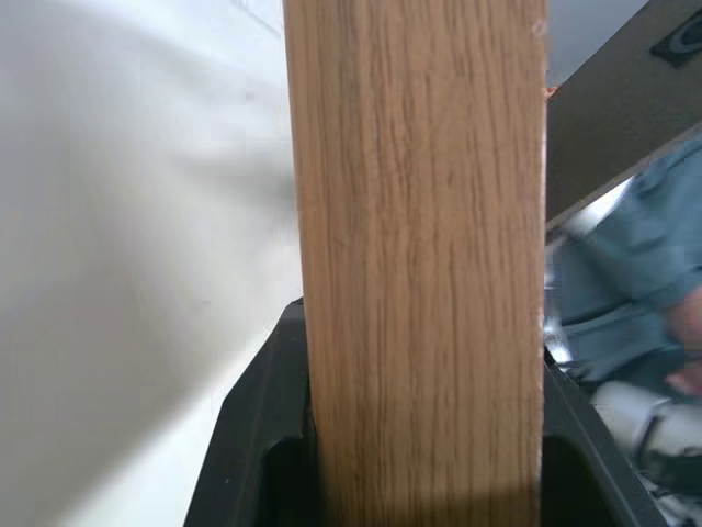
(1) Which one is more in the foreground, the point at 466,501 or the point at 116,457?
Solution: That's the point at 466,501.
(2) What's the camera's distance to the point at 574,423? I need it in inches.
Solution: Roughly 2.4 inches from the viewpoint.
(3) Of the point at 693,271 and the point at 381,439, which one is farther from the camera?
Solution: The point at 693,271, I'd say.
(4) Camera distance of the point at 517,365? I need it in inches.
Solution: About 2.1 inches.
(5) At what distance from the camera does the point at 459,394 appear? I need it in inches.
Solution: 2.2 inches from the camera.
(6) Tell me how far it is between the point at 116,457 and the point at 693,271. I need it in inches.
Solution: It's about 38.7 inches.
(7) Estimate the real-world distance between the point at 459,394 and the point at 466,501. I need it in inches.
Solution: Roughly 0.6 inches.
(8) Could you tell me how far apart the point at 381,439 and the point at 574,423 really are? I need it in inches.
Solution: roughly 1.1 inches
